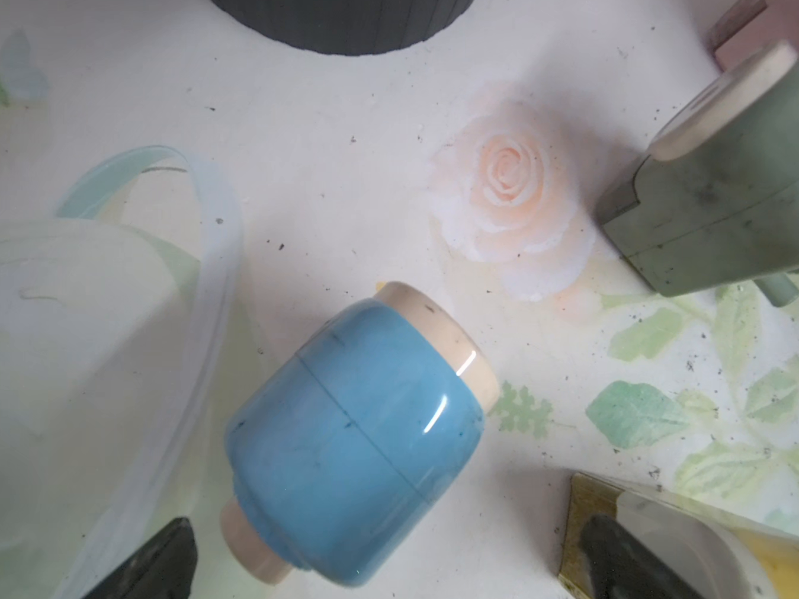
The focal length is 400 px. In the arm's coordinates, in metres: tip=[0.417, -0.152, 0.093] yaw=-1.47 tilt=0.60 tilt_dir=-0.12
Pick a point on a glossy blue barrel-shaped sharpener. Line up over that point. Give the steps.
Glossy blue barrel-shaped sharpener: at (356, 433)
Where the gripper would land: (392, 533)
Error right in the image ≈ -0.010 m
Error up in the image ≈ 0.023 m
Image right, in the arm's axes = (cos(yaw), sin(yaw)) = (cos(-1.47), sin(-1.47)) = (0.101, -0.995)
Image up, in the arm's axes = (-sin(yaw), cos(yaw)) = (0.995, 0.101)
Move = error right · image right + error up · image up = -0.010 · (0.101, -0.995) + 0.023 · (0.995, 0.101) = (0.022, 0.012) m
New position = tip + move = (0.417, -0.152) + (0.022, 0.012) = (0.439, -0.140) m
Distance to move = √(0.022² + 0.012²) = 0.025 m
Lined up before the move (within 0.02 m)? 0.025 ≥ 0.02, so no
